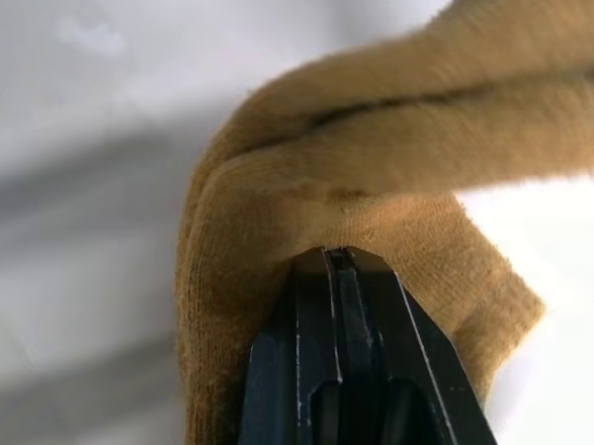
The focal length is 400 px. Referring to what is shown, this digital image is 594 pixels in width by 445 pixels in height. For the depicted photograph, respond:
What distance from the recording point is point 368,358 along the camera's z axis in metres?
0.061

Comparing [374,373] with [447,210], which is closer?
[374,373]

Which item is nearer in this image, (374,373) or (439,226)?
(374,373)

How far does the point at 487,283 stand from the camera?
3.88 inches

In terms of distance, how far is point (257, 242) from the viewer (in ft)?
0.241

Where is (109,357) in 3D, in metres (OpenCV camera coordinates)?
(-0.039, 0.028, 0.082)

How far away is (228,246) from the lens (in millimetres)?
71

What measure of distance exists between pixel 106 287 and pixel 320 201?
0.158ft

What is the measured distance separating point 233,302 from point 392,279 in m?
0.030

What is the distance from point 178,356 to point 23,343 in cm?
3.0

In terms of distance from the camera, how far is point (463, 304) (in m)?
0.097

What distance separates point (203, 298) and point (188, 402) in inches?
0.70

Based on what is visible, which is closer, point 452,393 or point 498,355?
point 452,393

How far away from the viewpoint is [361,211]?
9.6cm

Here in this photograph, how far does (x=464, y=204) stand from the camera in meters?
0.103

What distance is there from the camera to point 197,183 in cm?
7.2

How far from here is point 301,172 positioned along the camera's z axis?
0.064 metres

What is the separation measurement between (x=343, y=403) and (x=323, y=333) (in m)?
0.011

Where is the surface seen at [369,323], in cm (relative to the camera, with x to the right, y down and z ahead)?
(1.2, 1.6, 6.5)

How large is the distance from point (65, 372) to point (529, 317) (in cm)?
10.7

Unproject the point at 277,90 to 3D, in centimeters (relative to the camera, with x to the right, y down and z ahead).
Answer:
(-0.3, -2.0, 6.2)
